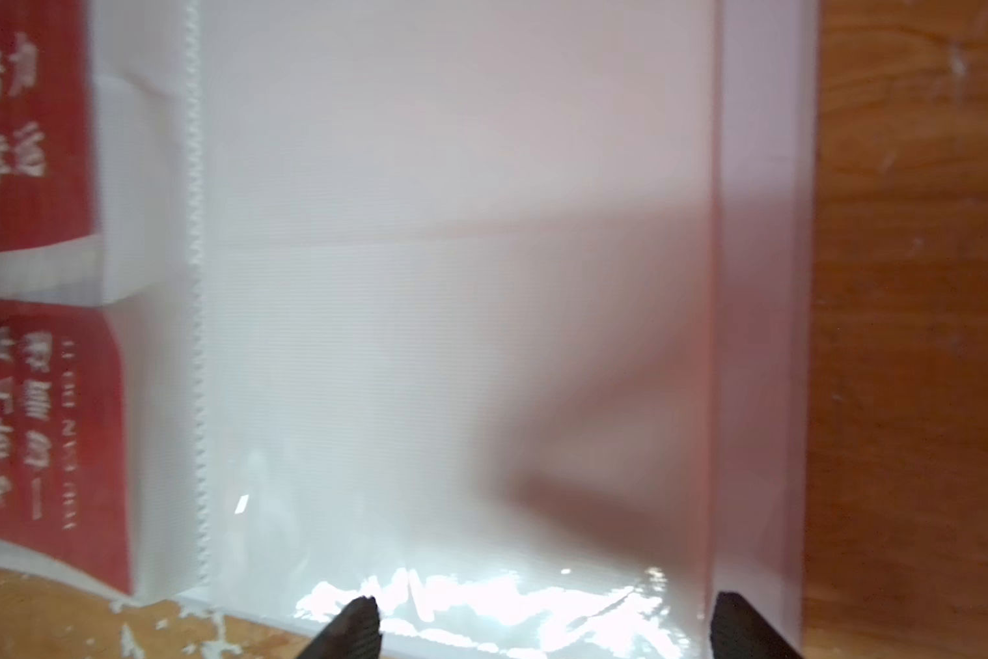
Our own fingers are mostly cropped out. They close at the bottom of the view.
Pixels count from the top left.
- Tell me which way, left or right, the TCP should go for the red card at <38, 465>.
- To grasp the red card at <38, 465>, the jaws have to slide left.
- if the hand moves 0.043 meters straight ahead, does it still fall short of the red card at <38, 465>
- yes
